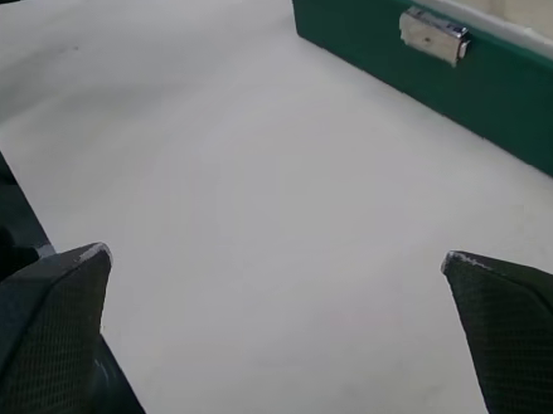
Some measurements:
Q: nearer the camera? pixel (319, 95) or pixel (527, 356)
A: I'd say pixel (527, 356).
Q: the depth at pixel (155, 277)?
A: I'd say 24.0 cm.
Q: Pixel (501, 69) and pixel (53, 355): which is further from the camera?
A: Pixel (501, 69) is further.
Q: Determine the additional camera distance of pixel (212, 118) over pixel (17, 368).
A: The gap is 24.3 cm.
Q: What's the distance between pixel (155, 277) and pixel (319, 95)?
A: 14.6 cm
